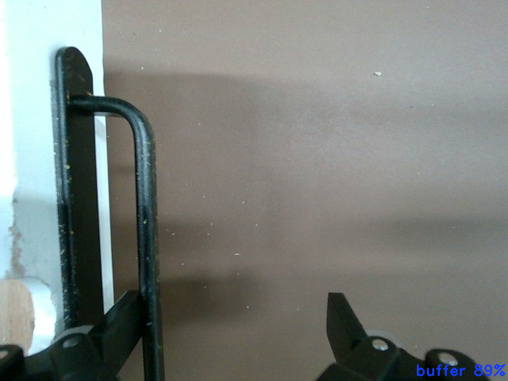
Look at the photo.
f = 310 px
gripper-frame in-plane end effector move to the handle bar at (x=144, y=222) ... Left 4 centimetres / up 5 centimetres.
